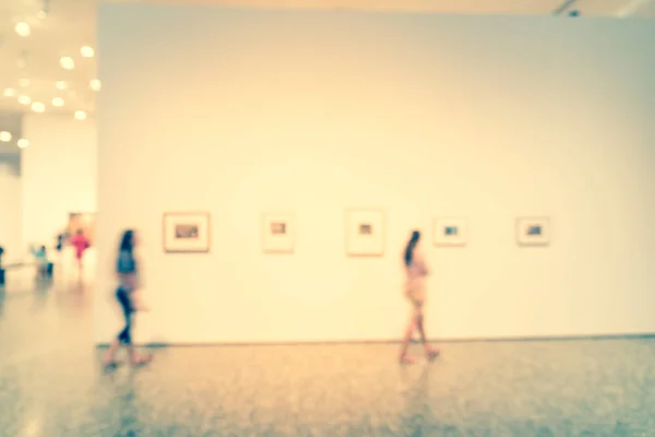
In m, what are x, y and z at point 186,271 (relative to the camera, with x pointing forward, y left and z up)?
(8.09, 2.69, -1.01)

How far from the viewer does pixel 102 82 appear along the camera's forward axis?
802cm

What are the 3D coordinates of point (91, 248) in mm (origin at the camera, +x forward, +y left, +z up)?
(22328, 12416, -1577)

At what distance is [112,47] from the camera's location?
8.08 metres

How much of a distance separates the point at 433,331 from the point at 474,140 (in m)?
3.87

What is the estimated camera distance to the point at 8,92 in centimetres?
1622

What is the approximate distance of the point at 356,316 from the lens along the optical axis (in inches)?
324

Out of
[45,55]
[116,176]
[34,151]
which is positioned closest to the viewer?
[116,176]

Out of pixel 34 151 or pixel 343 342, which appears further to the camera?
pixel 34 151

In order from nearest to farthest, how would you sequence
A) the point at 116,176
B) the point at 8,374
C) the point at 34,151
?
the point at 8,374, the point at 116,176, the point at 34,151

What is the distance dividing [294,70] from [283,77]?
250 mm

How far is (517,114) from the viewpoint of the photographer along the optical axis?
8555 mm

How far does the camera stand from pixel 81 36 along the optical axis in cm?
1134

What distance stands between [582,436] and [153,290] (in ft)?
23.0

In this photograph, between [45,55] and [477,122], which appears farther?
[45,55]

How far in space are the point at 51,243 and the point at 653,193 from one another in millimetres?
23065

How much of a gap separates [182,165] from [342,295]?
3942mm

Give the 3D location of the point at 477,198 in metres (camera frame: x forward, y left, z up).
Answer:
(8.45, -2.98, 0.40)

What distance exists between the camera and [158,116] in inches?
320

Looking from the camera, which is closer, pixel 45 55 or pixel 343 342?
pixel 343 342

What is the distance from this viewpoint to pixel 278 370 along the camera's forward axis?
6543 mm

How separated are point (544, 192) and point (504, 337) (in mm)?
2988

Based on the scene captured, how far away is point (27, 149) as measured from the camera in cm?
1928
